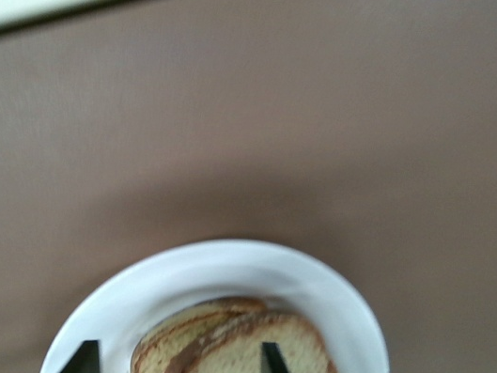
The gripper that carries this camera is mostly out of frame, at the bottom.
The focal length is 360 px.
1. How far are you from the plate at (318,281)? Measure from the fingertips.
9.8 centimetres
